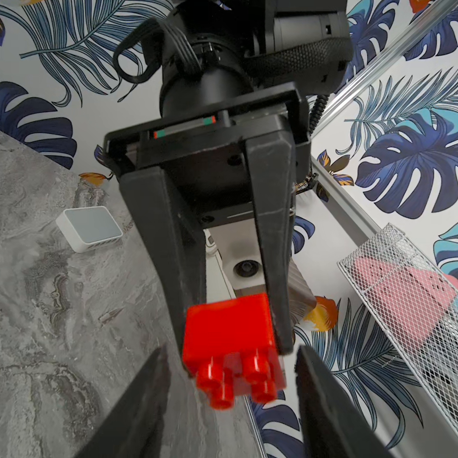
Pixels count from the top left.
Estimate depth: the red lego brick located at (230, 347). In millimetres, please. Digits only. 94
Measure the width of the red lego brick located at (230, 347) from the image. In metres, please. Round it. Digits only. 0.03
